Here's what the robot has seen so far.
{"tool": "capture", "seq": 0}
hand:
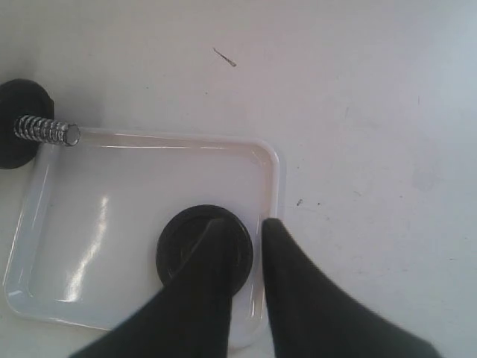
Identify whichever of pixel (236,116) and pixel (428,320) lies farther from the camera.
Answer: Pixel (236,116) is farther.
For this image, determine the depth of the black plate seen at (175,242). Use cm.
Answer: Estimated at 37 cm.
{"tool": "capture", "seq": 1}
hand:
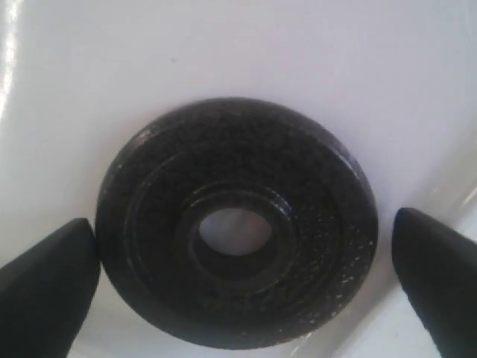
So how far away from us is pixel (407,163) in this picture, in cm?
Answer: Roughly 12 cm.
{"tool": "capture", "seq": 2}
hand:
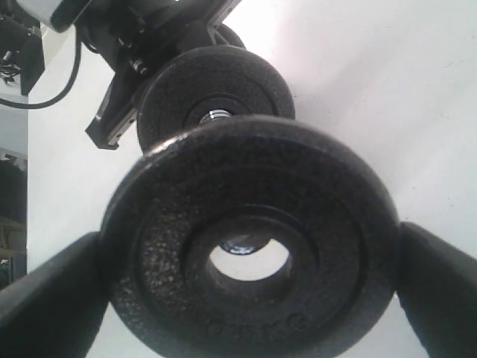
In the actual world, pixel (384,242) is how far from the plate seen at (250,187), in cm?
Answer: My estimate is 4 cm.
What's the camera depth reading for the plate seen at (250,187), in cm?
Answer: Maybe 9 cm.
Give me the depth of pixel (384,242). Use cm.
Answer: About 10 cm from the camera.
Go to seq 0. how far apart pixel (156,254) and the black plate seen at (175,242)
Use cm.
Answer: Somewhere around 2 cm.
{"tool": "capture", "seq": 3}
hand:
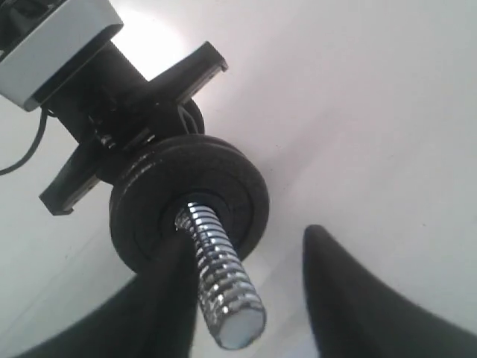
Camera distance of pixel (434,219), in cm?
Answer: About 24 cm.
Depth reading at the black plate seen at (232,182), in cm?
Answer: About 20 cm from the camera.
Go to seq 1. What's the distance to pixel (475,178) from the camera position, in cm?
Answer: It's roughly 12 cm from the lens.
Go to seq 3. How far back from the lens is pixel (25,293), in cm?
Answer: Its depth is about 41 cm.
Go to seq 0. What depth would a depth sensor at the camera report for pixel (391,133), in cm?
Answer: Roughly 40 cm.
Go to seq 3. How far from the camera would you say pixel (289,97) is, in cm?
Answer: 36 cm, roughly.
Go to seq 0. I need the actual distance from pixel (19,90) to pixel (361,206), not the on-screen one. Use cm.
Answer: Roughly 36 cm in a straight line.
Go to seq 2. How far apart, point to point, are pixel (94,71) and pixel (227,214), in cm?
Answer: I'd say 67 cm.
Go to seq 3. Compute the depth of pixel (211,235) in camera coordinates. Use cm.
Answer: Its depth is about 17 cm.
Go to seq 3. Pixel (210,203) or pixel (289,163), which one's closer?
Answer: It looks like pixel (210,203) is nearer.
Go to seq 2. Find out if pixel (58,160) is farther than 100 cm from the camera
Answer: No
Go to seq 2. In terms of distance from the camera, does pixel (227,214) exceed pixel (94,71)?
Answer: No
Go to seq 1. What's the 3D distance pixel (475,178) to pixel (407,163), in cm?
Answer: Roughly 2 cm in a straight line.
